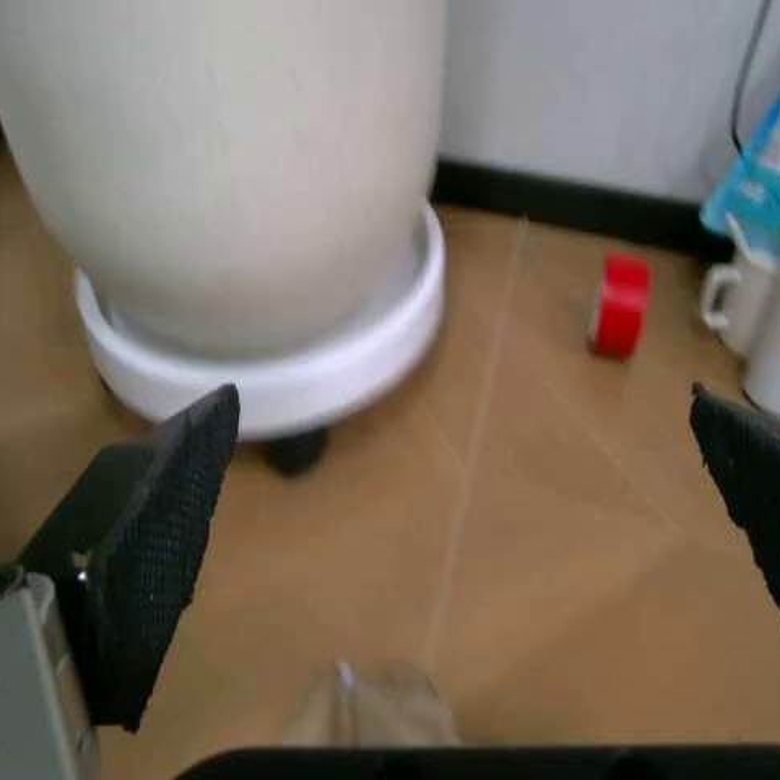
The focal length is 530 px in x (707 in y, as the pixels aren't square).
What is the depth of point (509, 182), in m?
0.841
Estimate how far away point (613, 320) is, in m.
0.621
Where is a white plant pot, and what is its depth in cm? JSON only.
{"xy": [218, 177], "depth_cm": 36.5}
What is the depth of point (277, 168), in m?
0.366
